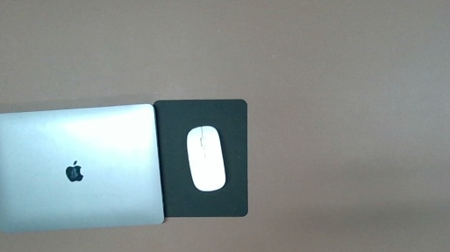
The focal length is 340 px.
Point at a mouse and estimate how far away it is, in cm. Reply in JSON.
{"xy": [203, 139], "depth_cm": 58.3}
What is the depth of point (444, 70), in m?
0.59
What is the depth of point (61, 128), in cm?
58.4
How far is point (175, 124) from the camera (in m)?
0.59
